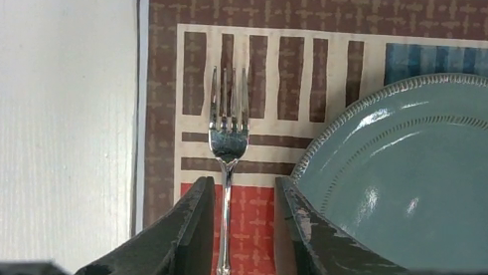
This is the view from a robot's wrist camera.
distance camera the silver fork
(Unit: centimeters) 29.2 cm.
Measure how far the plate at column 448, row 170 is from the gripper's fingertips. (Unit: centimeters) 19.6 cm.
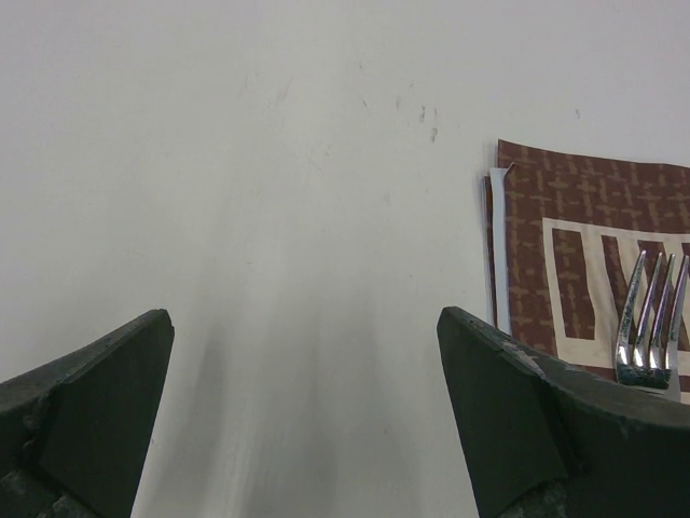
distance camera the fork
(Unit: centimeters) 20.0 cm.
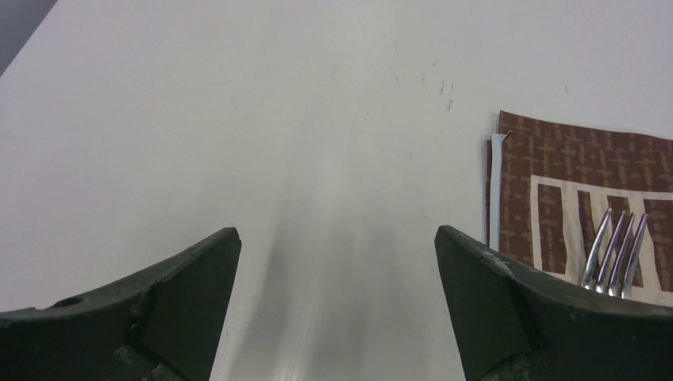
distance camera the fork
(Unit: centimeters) 18.9 cm.
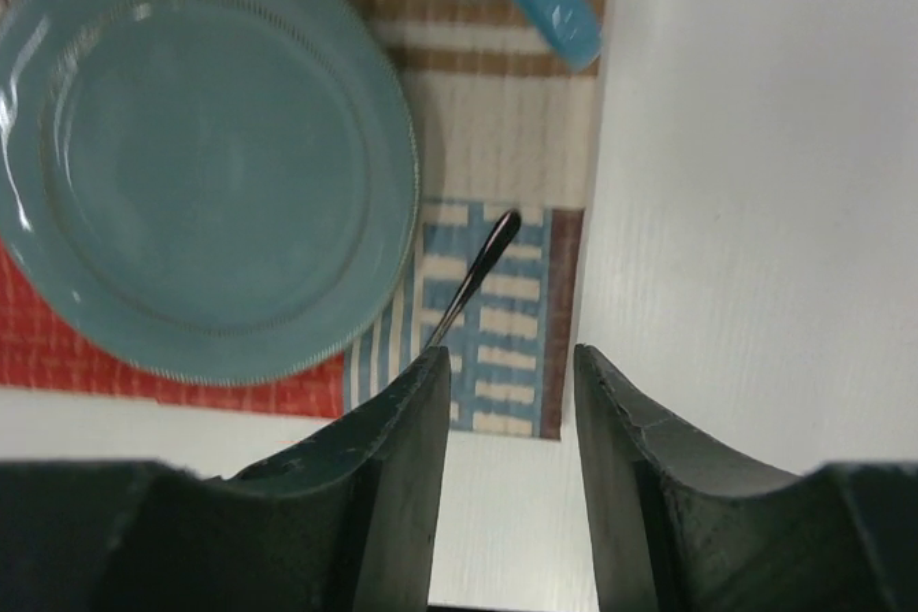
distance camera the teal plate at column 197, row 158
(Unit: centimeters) 29.8 cm.
